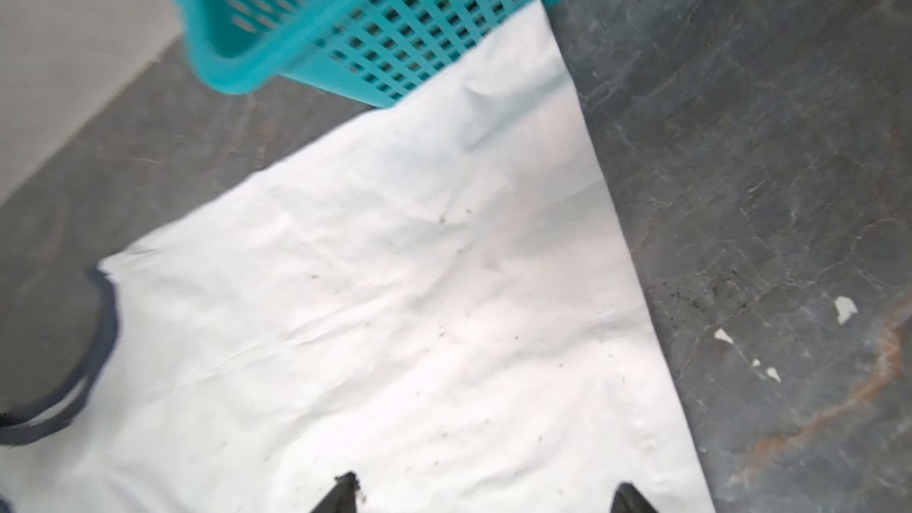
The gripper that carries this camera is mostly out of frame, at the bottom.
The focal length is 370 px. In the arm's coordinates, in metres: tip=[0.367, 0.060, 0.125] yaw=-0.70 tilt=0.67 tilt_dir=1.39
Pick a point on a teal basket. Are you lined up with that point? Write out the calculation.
Teal basket: pixel (359, 33)
Going straight down, the gripper lands at: (561, 407)
Gap right in the image ≈ -0.073 m
Gap up in the image ≈ 0.164 m
Image right, in the arm's axes = (cos(yaw), sin(yaw)) = (cos(-0.70), sin(-0.70)) = (0.765, -0.644)
Image up, in the arm's axes = (-sin(yaw), cos(yaw)) = (0.644, 0.765)
Move = gap right × image right + gap up × image up = -0.073 × (0.765, -0.644) + 0.164 × (0.644, 0.765) = (0.050, 0.172) m
Goal = tip + move = (0.367, 0.060) + (0.050, 0.172) = (0.417, 0.232) m
Distance to move = √(0.050² + 0.172²) = 0.179 m
Lined up (within 0.02 m)? 0.179 ≥ 0.02, so no
